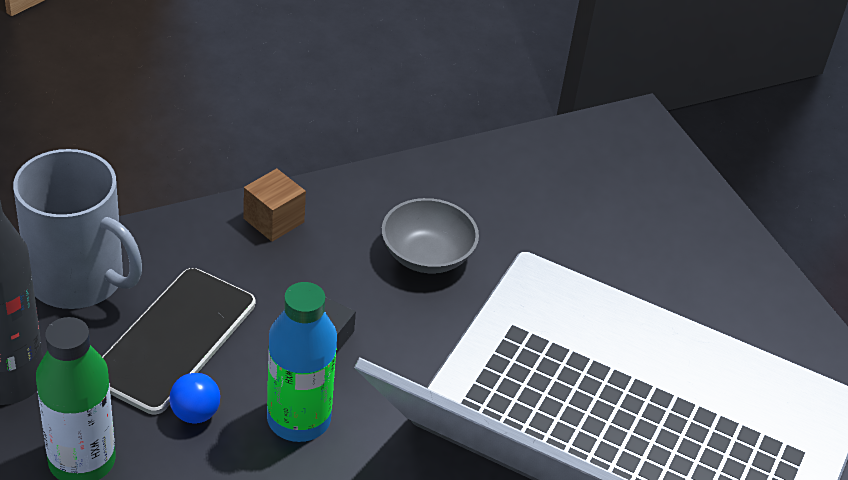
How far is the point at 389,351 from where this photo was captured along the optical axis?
1258 mm

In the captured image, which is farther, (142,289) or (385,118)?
(385,118)

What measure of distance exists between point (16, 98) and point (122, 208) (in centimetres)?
32.8

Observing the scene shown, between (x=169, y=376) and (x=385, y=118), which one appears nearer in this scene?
(x=169, y=376)

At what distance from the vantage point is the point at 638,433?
1203 mm

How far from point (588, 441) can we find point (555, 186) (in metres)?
0.316

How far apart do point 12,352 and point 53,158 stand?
18.2 centimetres

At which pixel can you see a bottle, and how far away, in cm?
(75, 404), 106.8 cm

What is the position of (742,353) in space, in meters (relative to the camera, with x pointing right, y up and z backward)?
(0.273, -0.097, -1.277)

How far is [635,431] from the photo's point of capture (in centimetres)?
120.4

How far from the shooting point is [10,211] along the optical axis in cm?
232.0

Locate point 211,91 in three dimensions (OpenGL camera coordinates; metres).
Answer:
(-0.367, 0.256, -2.571)

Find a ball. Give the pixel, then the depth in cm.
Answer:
[194,398], 115.9 cm

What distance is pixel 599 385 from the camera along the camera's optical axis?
1.235 meters

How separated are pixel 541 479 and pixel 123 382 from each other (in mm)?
343

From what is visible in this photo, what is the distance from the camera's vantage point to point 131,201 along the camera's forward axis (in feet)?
7.743

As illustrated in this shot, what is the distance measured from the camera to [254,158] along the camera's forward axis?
8.065 feet

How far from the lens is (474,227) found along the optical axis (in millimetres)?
1333
